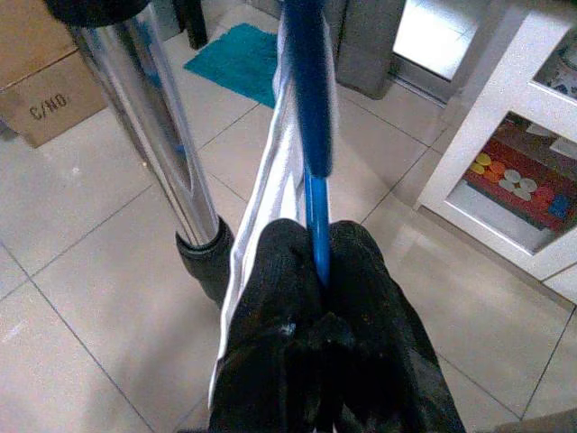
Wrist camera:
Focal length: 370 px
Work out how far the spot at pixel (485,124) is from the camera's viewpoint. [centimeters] 72.5 centimeters
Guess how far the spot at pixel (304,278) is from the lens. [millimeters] 68 millimeters
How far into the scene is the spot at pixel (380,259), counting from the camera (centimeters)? 7.8 centimeters
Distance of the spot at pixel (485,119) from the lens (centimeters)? 71.8 centimeters
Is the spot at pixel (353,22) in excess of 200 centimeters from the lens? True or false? False
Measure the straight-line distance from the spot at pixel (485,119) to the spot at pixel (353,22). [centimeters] 51.9 centimeters
